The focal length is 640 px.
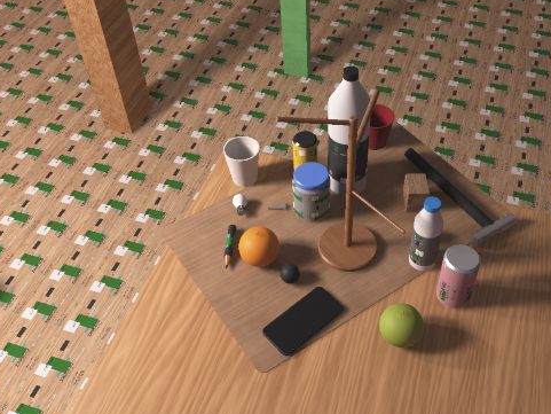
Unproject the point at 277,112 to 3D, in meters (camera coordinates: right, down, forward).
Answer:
(0.011, -0.415, 2.820)

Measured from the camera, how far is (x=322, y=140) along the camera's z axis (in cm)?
268.5

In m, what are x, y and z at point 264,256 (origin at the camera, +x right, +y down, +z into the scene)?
(-0.022, 0.097, 1.277)

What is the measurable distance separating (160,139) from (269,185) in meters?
1.369

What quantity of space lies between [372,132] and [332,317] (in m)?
0.477

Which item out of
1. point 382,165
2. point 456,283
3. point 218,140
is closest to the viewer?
point 456,283

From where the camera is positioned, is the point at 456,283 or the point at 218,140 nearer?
the point at 456,283

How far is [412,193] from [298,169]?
249 millimetres

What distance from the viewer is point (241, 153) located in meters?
1.484

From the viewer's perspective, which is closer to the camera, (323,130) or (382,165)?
(382,165)

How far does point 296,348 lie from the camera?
1.189m

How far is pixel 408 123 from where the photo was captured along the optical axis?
2.729 metres

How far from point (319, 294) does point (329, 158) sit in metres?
0.311

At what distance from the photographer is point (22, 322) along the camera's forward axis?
2165 mm

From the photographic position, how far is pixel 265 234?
1287mm

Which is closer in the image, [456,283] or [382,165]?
[456,283]

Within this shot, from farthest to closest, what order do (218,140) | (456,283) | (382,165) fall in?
(218,140) > (382,165) > (456,283)

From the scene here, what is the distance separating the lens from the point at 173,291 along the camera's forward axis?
1299mm

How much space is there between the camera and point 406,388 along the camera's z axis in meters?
1.133

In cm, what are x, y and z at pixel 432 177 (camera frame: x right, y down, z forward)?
(35.6, -6.8, 144.4)

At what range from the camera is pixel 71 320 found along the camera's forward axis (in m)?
2.159

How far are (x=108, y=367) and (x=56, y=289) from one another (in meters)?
1.144

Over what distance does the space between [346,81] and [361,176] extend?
246 mm
